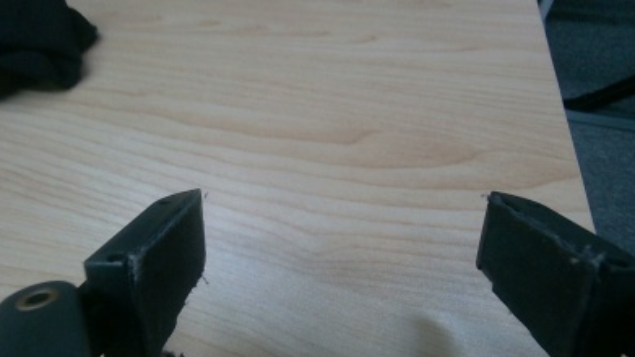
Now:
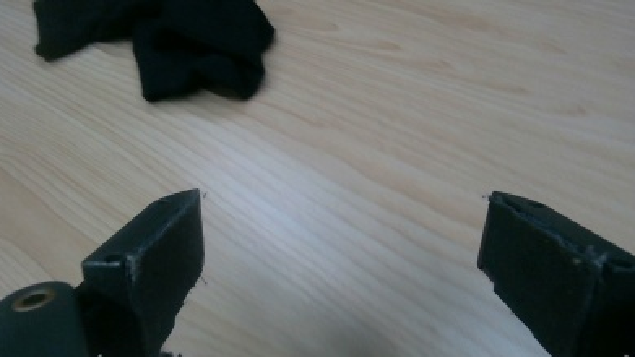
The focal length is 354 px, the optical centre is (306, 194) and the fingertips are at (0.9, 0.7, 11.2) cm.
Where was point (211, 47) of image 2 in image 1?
[17, 45]
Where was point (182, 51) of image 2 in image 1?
out of view
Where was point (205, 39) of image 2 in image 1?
[9, 39]
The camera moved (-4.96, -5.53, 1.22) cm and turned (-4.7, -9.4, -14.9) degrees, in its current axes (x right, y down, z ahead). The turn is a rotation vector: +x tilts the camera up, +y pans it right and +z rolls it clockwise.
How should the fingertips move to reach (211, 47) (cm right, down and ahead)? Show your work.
Same point in image 1: (17, 45)
Lens distortion: small
Without the rotation = (17, 45) rotated by (4.7, 9.4, 14.9) degrees = (139, -32)
Parallax in y = -32 - 47 = -79 px
Pixels from centre = -32 - 194 = -226 px
Depth = (focal length * move down - pixels from centre * move ahead) / parallax = (354 * (-5.53) - (-226) * 1.22) / (-79) = (-1957.62 - (-275.72)) / (-79) = -1681.9 / (-79) = 21.3 cm
Right of the camera = (x - centre x) * depth / focal length = (211 - 306) * 21.3 / 354 = -5.7 cm
Down from the camera = (y - centre y) * depth / focal length = (47 - 194) * 21.3 / 354 = -8.8 cm
From the fingertips = (right, down, depth) - fingertips = (-5.7, -8.8, 21.3) - (0.9, 0.7, 11.2) = (-6.6, -9.5, 10.1) cm
Between the fingers? no
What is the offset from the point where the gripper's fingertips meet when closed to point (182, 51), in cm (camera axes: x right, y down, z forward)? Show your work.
Same point in image 1: out of view, so can't triangulate
Estimated depth: about 22.0 cm
Right of the camera = (x - centre x) * depth / focal length = (182 - 306) * 22.0 / 354 = -7.7 cm
Down from the camera = (y - centre y) * depth / focal length = (51 - 194) * 22.0 / 354 = -8.9 cm
From the fingertips = (right, down, depth) - fingertips = (-7.7, -8.9, 22.0) - (0.9, 0.7, 11.2) = (-8.6, -9.6, 10.8) cm
Between the fingers? no
